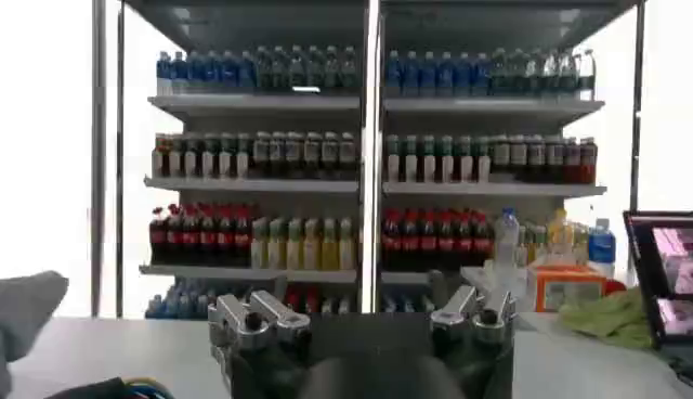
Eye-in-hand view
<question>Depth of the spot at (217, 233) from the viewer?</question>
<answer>That's 57.7in.</answer>
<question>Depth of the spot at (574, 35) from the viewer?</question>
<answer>That's 63.3in.</answer>
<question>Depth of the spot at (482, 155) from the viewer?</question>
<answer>That's 56.7in.</answer>
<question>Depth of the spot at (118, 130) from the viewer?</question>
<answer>That's 54.0in.</answer>
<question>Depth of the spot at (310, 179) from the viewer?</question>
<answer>That's 59.4in.</answer>
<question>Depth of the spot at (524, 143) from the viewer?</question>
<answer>That's 56.5in.</answer>
